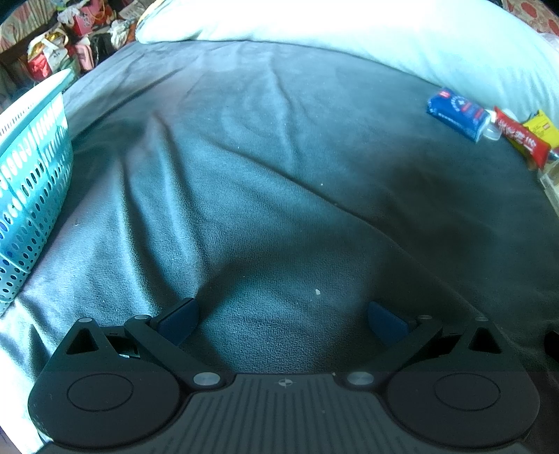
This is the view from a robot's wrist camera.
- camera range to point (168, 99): 0.299 m
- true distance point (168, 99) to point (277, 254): 0.293 m
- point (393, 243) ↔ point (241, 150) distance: 0.147 m
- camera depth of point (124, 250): 0.162 m
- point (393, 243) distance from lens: 0.158 m
